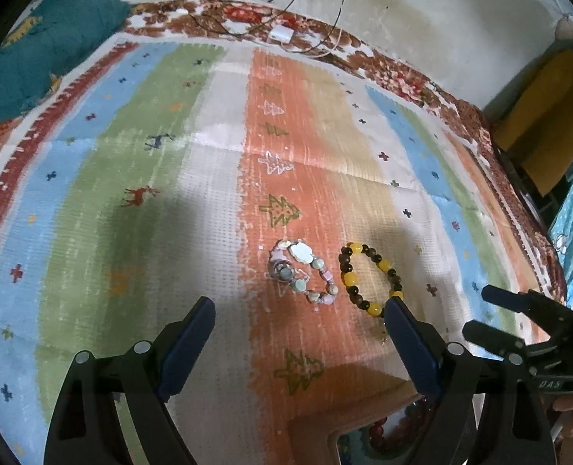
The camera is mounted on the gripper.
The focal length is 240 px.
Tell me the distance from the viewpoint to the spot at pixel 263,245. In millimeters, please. roughly 212 mm
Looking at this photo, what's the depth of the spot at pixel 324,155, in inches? roughly 12 in
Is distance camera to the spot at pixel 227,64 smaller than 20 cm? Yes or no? no
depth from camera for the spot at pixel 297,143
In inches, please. roughly 12 in
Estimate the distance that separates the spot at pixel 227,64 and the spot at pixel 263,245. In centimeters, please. roughly 39 cm
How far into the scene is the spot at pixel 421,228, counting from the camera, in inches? roughly 12 in
